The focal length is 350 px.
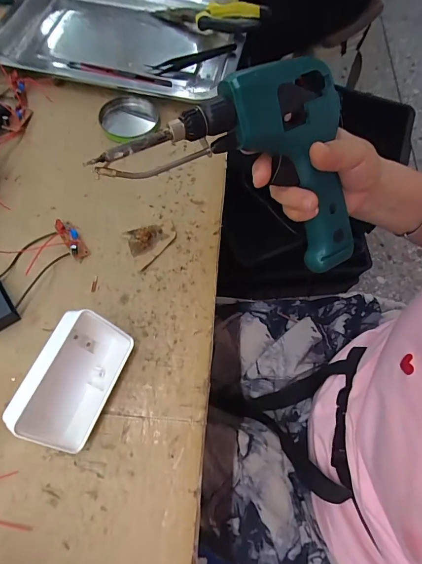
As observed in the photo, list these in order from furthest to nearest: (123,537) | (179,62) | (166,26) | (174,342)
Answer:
(166,26), (179,62), (174,342), (123,537)

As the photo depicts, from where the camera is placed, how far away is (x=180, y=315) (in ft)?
1.000

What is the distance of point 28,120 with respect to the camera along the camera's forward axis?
39.4 centimetres

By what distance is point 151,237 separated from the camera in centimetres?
33.5

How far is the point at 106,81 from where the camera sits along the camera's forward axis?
1.323ft

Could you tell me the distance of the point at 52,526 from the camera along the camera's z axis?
236 millimetres

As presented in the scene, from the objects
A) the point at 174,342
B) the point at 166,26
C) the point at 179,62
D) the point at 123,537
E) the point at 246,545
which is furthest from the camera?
the point at 166,26

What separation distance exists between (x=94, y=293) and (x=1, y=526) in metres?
0.177

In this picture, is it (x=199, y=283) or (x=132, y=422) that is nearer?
(x=132, y=422)

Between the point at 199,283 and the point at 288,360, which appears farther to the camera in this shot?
the point at 288,360

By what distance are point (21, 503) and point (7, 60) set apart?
0.463 metres

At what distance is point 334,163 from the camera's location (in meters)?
0.258

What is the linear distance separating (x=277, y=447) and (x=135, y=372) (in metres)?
0.247

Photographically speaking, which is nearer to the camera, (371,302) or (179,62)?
(179,62)

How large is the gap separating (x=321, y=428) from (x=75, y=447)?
0.252 m

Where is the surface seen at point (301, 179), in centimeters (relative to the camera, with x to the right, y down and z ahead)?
(7.2, -8.1, 27.5)

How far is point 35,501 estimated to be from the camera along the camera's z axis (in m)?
0.242

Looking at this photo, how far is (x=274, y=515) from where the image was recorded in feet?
1.210

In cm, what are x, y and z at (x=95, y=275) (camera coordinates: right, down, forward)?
(-10.6, -0.6, 31.9)

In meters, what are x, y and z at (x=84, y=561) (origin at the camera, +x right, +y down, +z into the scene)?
(-0.083, 0.184, 0.229)

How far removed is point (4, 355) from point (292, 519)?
0.337m

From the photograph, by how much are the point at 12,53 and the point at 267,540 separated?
2.110ft

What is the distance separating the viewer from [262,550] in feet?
1.244
